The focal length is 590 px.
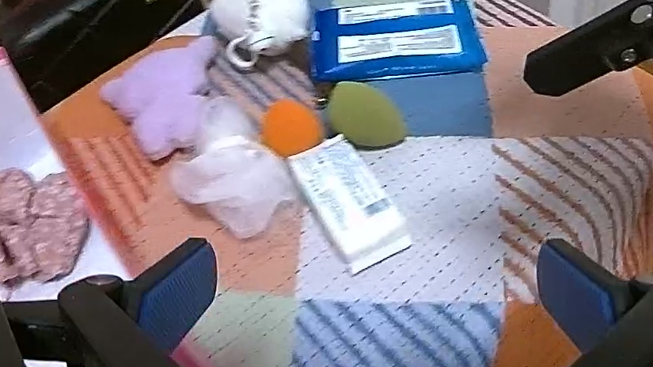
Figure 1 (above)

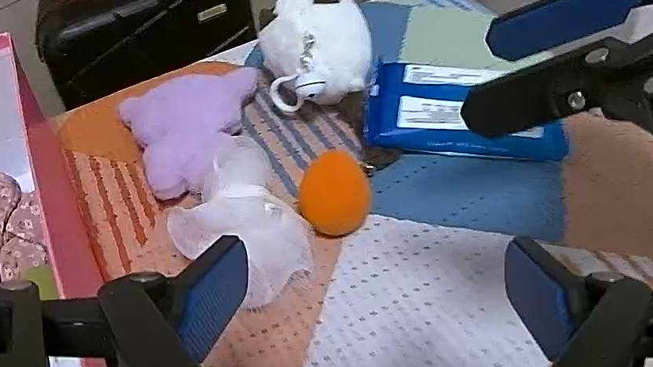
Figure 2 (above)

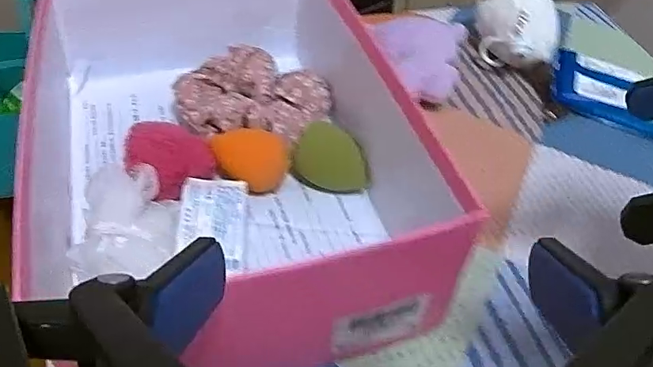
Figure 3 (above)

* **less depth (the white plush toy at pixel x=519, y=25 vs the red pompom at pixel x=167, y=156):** the red pompom
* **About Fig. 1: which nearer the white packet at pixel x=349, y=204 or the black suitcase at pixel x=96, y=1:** the white packet
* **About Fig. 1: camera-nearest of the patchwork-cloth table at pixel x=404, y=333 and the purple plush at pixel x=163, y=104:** the patchwork-cloth table
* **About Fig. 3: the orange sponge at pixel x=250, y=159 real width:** 0.05 m
